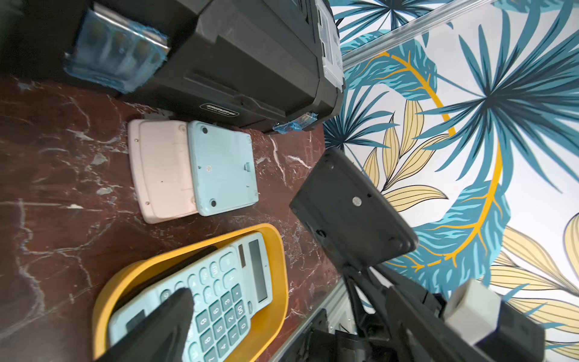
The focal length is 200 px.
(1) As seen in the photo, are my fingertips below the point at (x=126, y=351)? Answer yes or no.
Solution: No
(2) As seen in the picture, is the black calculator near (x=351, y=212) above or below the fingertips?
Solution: Above
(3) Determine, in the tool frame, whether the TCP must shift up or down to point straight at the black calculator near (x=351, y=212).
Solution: Down
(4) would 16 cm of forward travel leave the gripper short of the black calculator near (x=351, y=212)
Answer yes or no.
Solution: No
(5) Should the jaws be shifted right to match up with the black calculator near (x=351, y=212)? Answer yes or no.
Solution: Yes
